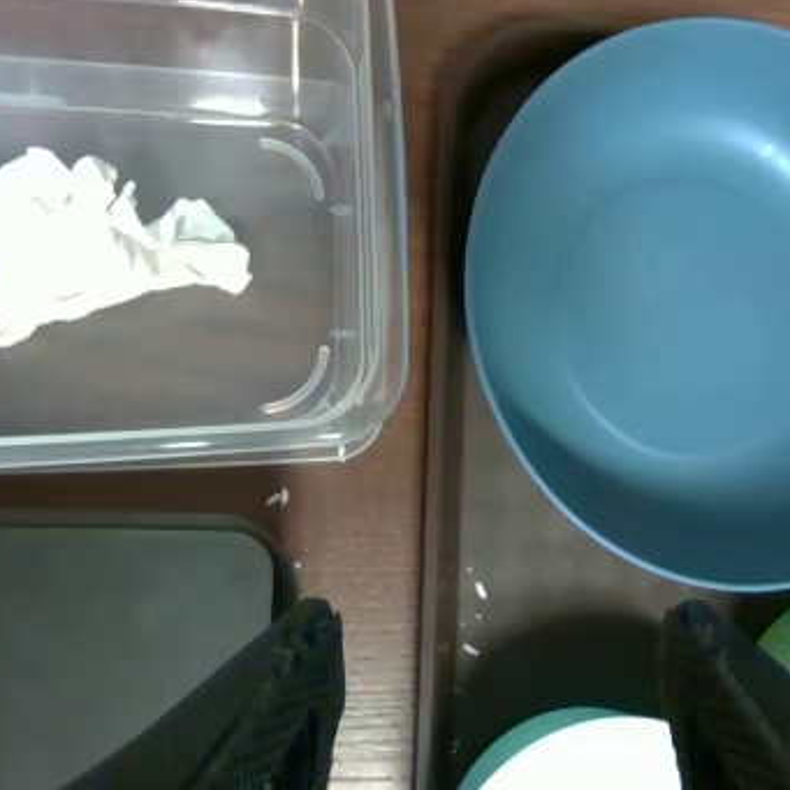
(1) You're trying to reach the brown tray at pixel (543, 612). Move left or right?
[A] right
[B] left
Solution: A
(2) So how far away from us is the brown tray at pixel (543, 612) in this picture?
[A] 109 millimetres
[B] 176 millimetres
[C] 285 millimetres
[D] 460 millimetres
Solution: C
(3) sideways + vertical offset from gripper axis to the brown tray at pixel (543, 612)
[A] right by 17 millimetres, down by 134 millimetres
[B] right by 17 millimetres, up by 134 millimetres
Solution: A
